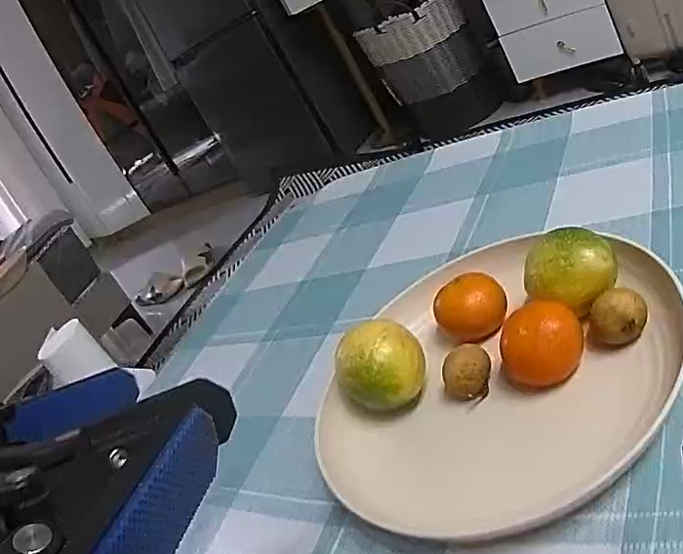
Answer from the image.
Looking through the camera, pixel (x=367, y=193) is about 0.69 metres away.
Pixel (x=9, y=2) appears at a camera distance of 3.39 metres.
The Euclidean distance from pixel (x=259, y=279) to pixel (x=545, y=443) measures 0.42 metres.
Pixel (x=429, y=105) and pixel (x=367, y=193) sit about 1.80 metres from each other.
